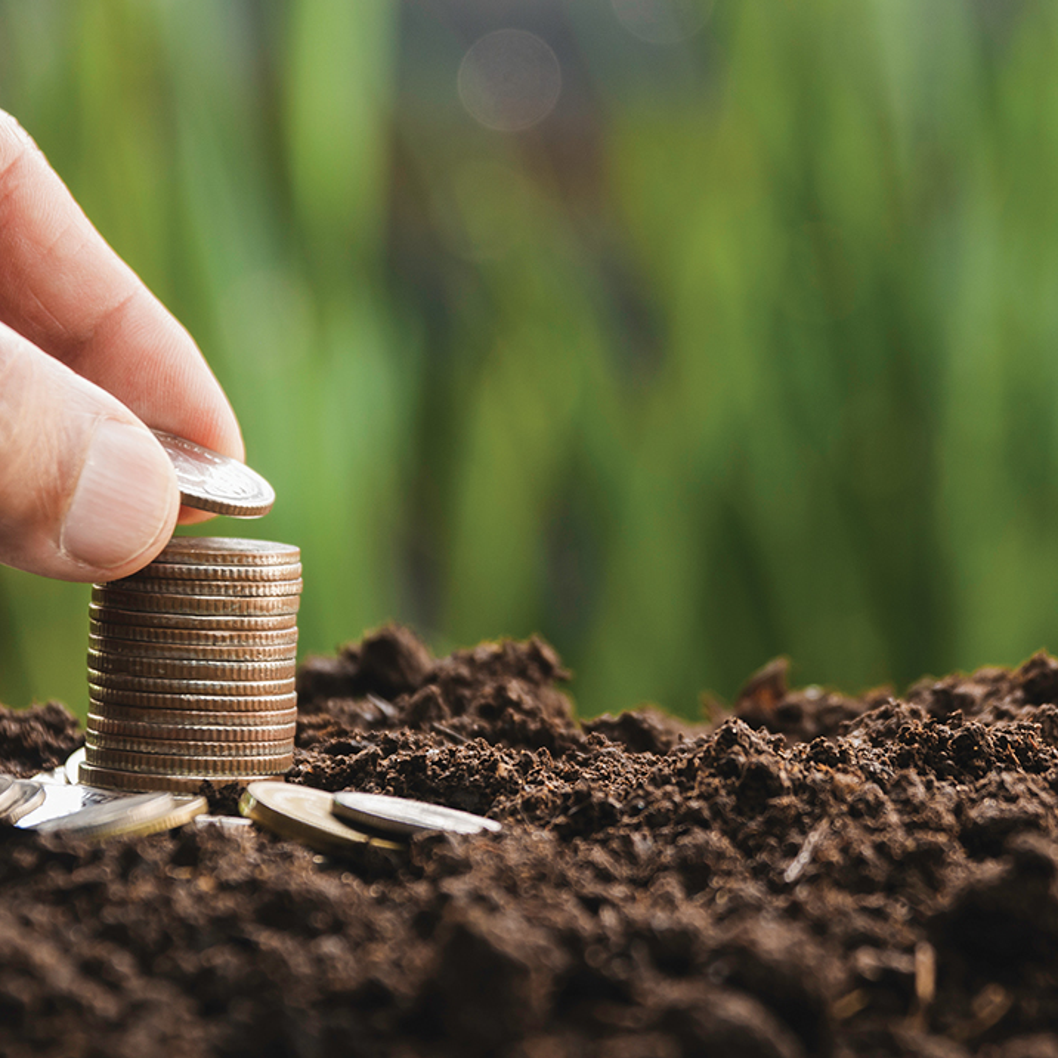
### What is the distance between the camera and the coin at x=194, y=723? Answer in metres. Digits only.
0.249

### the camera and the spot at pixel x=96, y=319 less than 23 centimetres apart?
No.

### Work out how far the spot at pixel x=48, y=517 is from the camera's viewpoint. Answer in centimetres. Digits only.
23.5

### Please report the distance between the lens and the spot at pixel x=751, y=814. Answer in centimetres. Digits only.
22.4

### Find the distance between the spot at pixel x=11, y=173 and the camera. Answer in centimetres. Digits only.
30.4

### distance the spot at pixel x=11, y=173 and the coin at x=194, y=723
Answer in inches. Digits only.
3.9

